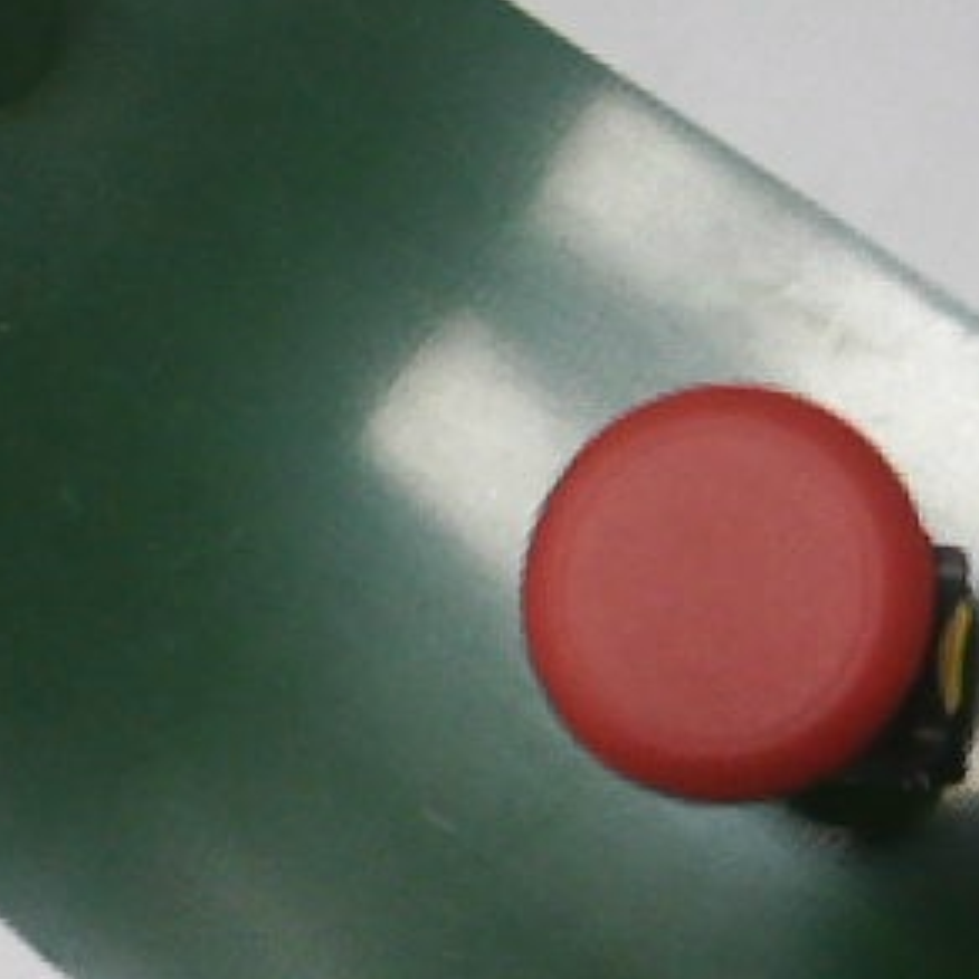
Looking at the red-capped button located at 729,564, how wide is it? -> About 3 centimeters.
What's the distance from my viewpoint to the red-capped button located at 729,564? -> About 12 centimeters.
